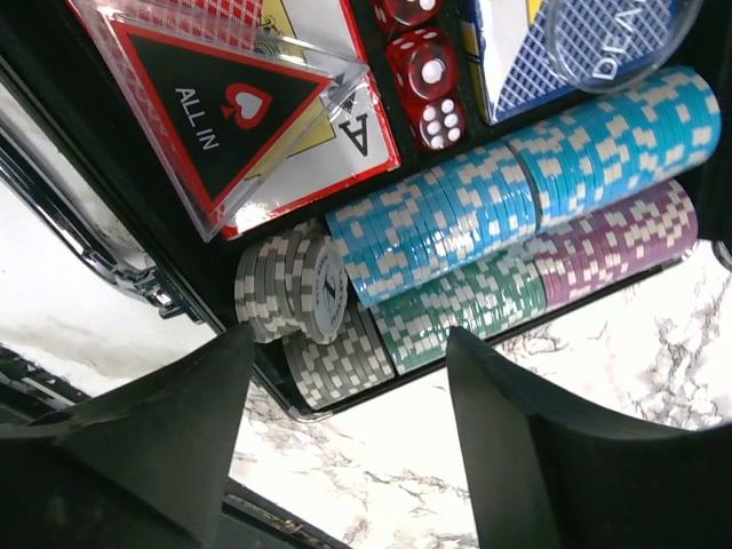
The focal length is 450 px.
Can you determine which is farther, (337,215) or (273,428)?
(273,428)

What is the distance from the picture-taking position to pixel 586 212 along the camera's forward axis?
161 millimetres

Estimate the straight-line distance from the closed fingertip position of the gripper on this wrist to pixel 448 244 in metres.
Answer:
0.05

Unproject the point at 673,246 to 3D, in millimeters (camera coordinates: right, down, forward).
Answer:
(123, -14, 180)

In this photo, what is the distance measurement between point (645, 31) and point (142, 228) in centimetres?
16.6

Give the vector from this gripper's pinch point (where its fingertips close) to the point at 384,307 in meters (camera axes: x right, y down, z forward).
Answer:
(0.013, -0.008, 0.030)

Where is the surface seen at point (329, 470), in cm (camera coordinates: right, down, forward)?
(-2.7, 13.1, 30.7)

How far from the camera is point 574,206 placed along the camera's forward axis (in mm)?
155

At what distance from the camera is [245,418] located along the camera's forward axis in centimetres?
9.8

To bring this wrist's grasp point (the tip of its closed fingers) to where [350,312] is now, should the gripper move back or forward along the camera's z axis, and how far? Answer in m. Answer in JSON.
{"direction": "forward", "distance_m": 0.033}

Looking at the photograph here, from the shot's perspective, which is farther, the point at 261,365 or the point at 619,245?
the point at 619,245

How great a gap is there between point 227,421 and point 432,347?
56 millimetres

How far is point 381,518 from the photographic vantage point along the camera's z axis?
0.37 metres

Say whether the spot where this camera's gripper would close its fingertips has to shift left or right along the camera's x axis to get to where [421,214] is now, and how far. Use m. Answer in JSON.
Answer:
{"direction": "right", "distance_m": 0.024}

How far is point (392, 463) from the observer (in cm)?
32.1

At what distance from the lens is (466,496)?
0.237 ft

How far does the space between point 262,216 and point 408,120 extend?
5.8cm

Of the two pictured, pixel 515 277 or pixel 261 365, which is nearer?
pixel 261 365

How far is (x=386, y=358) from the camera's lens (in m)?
0.18

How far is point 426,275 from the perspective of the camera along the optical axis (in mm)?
159

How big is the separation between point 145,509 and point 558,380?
297mm

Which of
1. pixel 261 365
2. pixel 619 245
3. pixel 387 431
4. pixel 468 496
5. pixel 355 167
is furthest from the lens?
pixel 387 431

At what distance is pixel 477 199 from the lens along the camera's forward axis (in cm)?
14.9

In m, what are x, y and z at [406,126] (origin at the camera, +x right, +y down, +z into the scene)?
(0.013, -0.051, 0.149)

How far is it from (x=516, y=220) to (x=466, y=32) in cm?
6.1

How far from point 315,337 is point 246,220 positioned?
4.7 cm

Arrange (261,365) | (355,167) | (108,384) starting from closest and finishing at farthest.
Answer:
(261,365) < (355,167) < (108,384)
